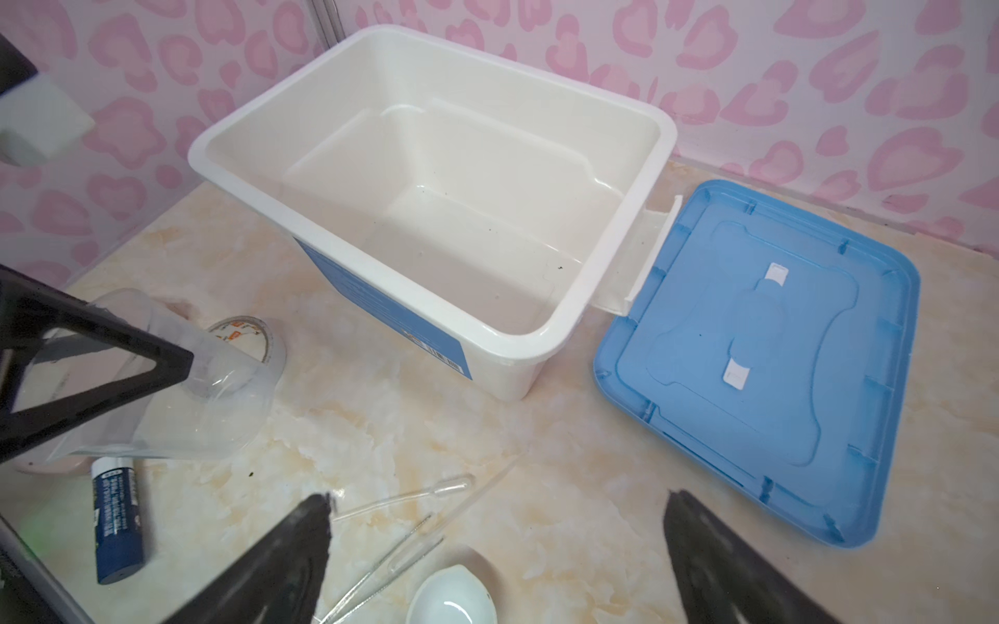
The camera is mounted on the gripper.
**From the fingertips, how would one move along the gripper's axes to arrive at the small white dish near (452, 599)?**
left 3.1 cm; down 20.7 cm; forward 8.1 cm

**How far in the gripper's pointing direction does the white bin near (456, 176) lie beyond the fingertips?**
approximately 39.8 cm

**Question for the scene: gripper goes 12 cm ahead in its facing direction — is the blue lid still beyond it? True or false?**
true

**To center the white bin on the gripper's axis, what sideways and vertical motion is required?**
left 4.5 cm; up 3.4 cm

**is the blue lid left of the jaws
True or false?**
false

